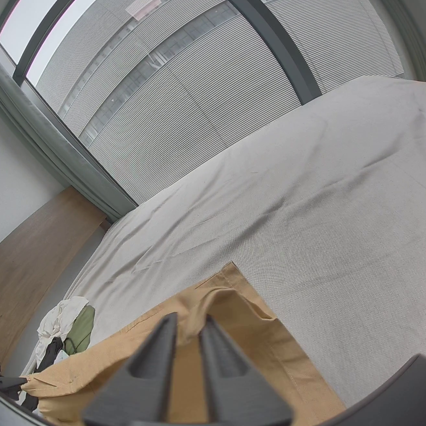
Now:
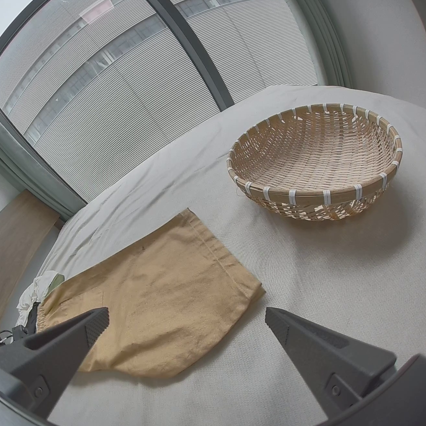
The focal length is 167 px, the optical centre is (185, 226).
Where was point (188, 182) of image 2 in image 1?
[318, 207]
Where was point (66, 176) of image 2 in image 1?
[115, 174]
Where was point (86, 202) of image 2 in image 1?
[136, 204]
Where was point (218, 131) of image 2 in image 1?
[325, 124]
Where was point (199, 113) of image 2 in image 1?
[277, 107]
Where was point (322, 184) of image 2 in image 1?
out of view
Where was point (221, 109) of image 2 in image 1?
[303, 101]
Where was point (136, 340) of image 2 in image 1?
out of view
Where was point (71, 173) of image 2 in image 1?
[121, 171]
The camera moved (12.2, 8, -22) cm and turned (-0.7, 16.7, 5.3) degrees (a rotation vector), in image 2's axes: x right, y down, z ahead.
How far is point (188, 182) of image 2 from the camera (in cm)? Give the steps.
Match in image 1: (318, 207)
Lens distortion: too large to triangulate
Estimated depth ≈ 48.1 cm
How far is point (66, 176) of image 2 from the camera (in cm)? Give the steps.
Match in image 1: (115, 174)
Lens distortion: too large to triangulate
Estimated depth ≈ 119.9 cm
